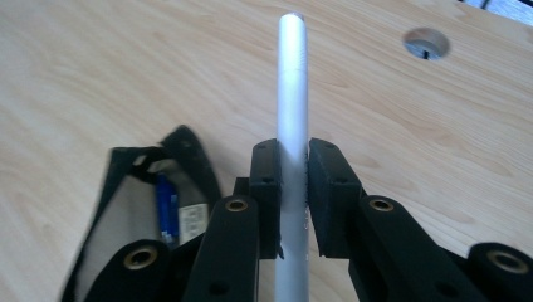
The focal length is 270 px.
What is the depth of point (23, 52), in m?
0.347
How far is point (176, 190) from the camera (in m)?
0.250
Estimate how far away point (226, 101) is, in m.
0.290
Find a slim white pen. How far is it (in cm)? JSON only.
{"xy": [293, 266], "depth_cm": 9.1}
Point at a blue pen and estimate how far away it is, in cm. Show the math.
Position in the image: (167, 193)
Opposite edges: (166, 177), (170, 242)
Span in the image = sqrt((170 - 166)^2 + (242 - 177)^2) = 65 px
Real span: about 5.8 cm
Depth = focal length * real span / span in the image = 270 * 5.8 / 65 = 24.1 cm
